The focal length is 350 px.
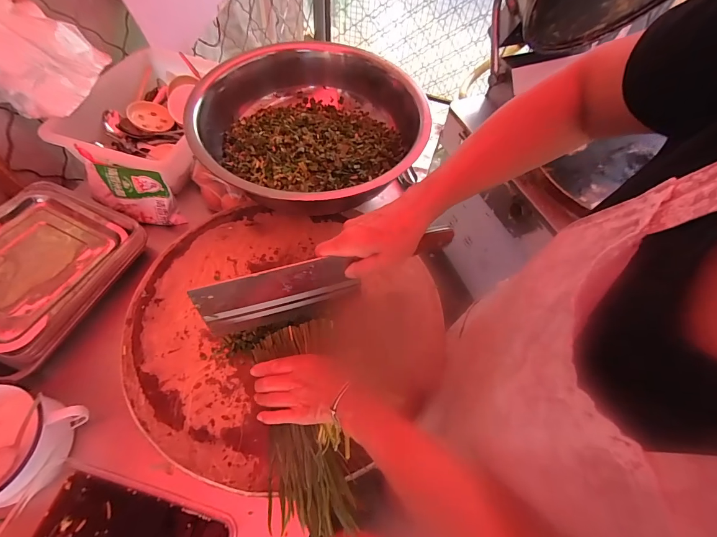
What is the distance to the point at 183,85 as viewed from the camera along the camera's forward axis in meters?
0.796

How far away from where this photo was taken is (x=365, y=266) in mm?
402

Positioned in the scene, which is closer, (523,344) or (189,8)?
(523,344)

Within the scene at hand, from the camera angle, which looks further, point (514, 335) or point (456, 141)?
point (456, 141)

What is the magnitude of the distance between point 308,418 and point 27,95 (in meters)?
0.804

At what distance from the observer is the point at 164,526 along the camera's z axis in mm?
459

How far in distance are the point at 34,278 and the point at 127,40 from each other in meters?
0.642

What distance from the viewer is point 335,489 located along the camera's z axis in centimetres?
43.1

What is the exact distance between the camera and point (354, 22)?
162.9cm

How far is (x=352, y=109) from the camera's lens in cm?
76.1

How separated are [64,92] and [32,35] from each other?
4.70 inches

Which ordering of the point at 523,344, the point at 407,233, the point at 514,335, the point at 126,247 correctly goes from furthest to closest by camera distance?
the point at 126,247 → the point at 407,233 → the point at 514,335 → the point at 523,344

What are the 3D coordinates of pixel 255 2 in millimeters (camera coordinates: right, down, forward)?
(-377, -975, 1289)

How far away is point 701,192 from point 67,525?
70.8cm

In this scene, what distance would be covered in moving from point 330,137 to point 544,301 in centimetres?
49.7

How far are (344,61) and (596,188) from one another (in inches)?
29.65

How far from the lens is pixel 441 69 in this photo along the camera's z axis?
5.439 feet

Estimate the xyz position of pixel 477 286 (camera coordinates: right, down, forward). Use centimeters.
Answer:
(43.9, 6.7, 129.0)

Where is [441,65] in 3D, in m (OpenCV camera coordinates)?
(0.390, -0.951, 1.643)

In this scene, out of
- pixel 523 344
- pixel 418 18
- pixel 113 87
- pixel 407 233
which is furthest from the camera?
pixel 418 18

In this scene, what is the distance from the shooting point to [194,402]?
47.3cm

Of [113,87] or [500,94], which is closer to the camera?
[113,87]

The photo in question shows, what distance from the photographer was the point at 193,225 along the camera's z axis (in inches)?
28.74
